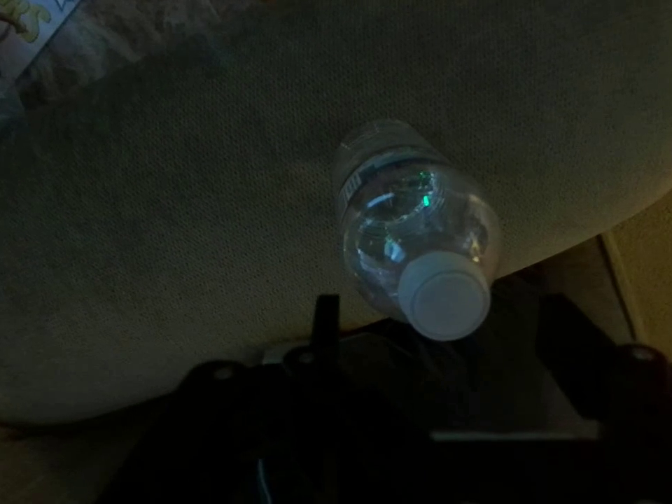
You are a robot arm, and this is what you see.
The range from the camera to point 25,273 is 380 millimetres.
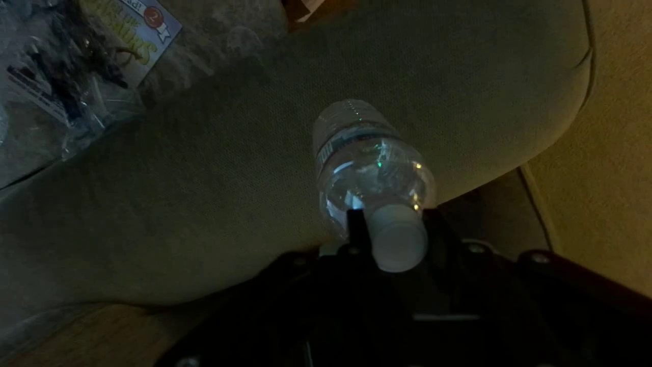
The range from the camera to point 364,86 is 394 millimetres.
